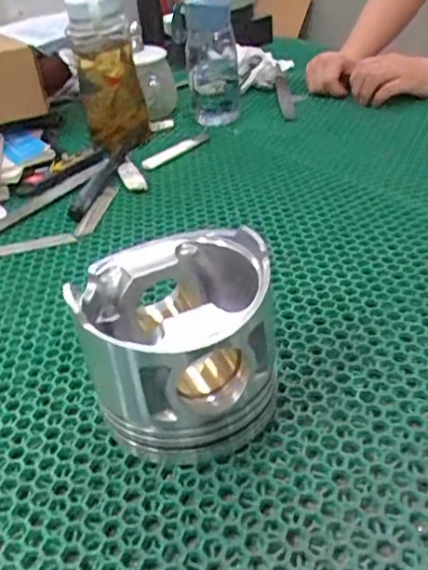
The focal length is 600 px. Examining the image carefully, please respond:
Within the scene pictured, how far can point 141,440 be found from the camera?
0.338 m

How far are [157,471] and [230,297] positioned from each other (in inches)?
4.46

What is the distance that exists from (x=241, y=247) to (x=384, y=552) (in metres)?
0.179

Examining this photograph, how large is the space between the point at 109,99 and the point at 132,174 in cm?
11.6

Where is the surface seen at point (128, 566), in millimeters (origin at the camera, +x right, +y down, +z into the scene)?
(-42, 139, 296)

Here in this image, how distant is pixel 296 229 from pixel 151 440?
27.2 centimetres

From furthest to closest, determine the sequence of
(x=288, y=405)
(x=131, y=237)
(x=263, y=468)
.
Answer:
(x=131, y=237) > (x=288, y=405) > (x=263, y=468)

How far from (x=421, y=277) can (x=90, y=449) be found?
27.7cm

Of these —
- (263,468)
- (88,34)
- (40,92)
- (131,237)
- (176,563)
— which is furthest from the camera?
(40,92)

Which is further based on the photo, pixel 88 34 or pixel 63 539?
pixel 88 34

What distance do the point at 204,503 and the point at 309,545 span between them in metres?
0.059

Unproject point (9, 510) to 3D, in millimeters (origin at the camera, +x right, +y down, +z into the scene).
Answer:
(-113, 124, 330)

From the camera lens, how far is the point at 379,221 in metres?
0.538

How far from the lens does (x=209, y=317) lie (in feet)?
1.031

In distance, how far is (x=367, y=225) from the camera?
0.536 meters

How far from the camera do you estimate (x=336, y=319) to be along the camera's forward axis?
43.0 centimetres

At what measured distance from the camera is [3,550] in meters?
0.310

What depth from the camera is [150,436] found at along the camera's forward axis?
334 mm

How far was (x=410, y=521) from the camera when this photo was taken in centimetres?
30.1

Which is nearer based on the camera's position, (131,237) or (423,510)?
(423,510)

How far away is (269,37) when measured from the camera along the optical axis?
3.496 ft

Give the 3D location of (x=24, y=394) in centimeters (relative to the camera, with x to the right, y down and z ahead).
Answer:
(-12.8, 7.4, 40.3)

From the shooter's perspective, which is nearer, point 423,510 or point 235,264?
point 423,510
